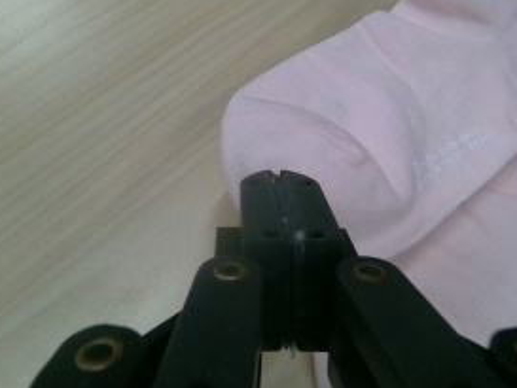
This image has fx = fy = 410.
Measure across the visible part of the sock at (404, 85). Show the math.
True span ≈ 8.2 cm
Edges: (360, 22), (476, 188)
Span in the image = √((476 − 360)² + (188 − 22)²) = 203 px
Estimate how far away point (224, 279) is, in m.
0.069
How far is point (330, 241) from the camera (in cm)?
7.4
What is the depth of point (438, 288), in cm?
16.5
